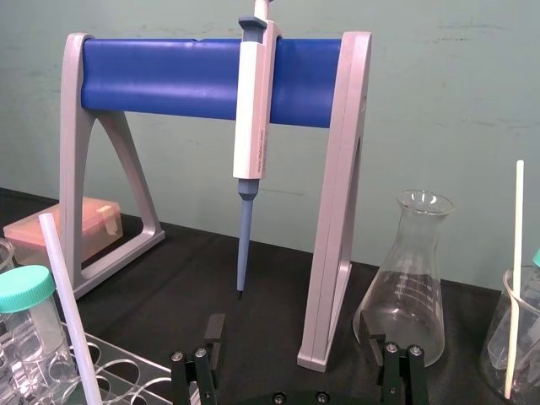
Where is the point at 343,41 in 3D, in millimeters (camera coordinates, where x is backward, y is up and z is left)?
(-245, 123, -52)

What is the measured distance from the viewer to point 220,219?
33.32 inches

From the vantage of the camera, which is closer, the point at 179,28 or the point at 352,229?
the point at 352,229

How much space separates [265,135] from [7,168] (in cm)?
125.7

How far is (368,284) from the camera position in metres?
0.40

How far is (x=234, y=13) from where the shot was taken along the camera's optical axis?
2.079 feet

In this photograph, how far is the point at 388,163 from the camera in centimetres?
62.8

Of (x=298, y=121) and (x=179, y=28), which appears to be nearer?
(x=298, y=121)

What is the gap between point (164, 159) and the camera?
83.7 centimetres

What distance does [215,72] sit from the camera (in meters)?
0.29

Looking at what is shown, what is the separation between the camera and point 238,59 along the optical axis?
0.28 metres

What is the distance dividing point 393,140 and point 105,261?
20.07 inches

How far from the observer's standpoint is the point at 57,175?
3.413 ft

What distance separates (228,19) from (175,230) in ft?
1.39

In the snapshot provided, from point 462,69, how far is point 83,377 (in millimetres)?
617

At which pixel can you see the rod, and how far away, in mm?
(514, 278), 262 mm

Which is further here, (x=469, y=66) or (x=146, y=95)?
(x=469, y=66)

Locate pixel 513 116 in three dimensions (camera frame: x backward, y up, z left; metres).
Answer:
(-0.523, 0.145, -0.381)
